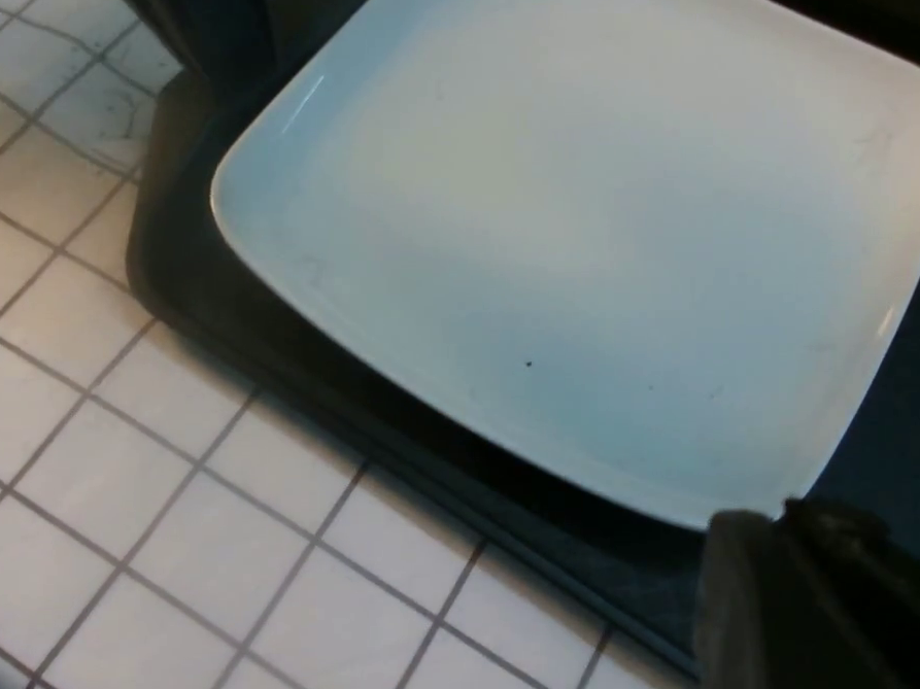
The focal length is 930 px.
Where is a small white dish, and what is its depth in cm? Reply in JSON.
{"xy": [583, 187], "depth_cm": 38.2}
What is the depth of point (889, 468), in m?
0.34
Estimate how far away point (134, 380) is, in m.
0.34
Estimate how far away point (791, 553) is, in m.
0.10
